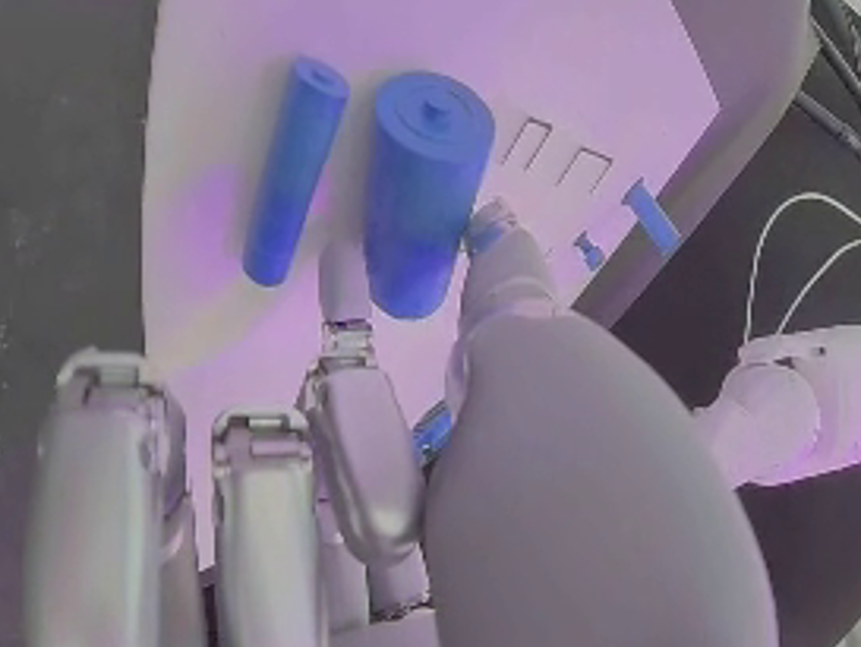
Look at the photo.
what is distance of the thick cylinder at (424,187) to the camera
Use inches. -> I'd estimate 4.2in.
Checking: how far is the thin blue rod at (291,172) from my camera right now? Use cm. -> That's 9.5cm.
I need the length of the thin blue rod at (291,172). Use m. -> Around 0.051m long.
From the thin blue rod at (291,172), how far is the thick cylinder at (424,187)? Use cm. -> The distance is about 3.4cm.
